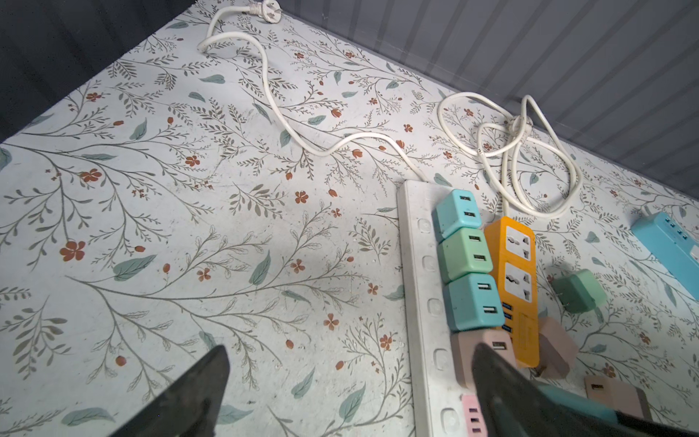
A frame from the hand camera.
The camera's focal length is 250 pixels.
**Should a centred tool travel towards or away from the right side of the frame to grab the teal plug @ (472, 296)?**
Towards.

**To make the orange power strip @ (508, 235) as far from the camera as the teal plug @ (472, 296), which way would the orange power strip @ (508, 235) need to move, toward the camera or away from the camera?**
Toward the camera.

